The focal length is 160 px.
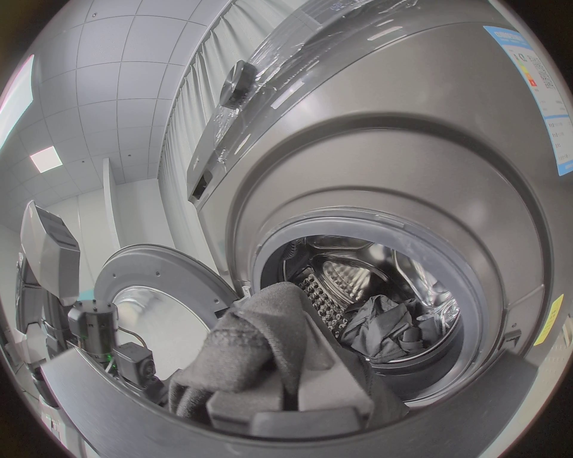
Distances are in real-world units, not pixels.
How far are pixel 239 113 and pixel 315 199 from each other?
0.435 ft

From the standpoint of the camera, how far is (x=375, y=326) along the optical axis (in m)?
0.240

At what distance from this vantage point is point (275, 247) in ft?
0.618

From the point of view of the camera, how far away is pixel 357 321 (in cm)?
28.7

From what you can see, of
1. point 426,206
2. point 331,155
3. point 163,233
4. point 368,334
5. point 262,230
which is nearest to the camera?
point 426,206

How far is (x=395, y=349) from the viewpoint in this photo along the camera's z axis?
0.672 feet

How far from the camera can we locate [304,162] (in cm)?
13.2

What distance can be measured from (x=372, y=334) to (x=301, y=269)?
0.300 meters

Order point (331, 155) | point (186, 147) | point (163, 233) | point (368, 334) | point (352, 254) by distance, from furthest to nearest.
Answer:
point (163, 233) → point (186, 147) → point (352, 254) → point (368, 334) → point (331, 155)

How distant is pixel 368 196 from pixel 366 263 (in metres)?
0.358

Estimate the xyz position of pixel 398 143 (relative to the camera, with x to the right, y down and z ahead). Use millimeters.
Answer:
(73, -56, 79)

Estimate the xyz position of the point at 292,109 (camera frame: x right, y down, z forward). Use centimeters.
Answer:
(0.6, -10.3, 11.3)

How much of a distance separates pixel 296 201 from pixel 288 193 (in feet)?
0.042

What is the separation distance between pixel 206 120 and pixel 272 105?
62.08 inches

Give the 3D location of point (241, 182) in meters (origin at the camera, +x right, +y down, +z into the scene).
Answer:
(-0.057, -0.060, 0.192)

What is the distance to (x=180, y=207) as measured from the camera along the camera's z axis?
2.165 meters

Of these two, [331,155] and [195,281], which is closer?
[331,155]

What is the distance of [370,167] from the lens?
0.325ft

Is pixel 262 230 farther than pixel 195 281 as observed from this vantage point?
No

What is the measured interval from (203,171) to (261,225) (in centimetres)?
15.6

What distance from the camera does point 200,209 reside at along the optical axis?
13.01 inches

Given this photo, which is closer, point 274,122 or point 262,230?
point 274,122

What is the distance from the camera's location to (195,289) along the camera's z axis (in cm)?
25.9
